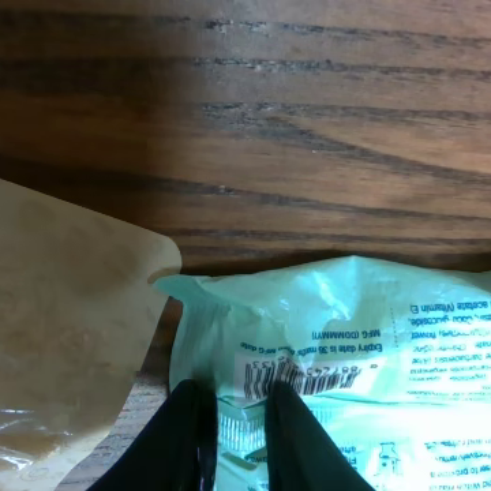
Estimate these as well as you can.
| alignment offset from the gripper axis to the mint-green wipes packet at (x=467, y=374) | right: 4.8 centimeters, up: 1.0 centimeters |
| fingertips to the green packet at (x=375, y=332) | 3.4 centimeters |
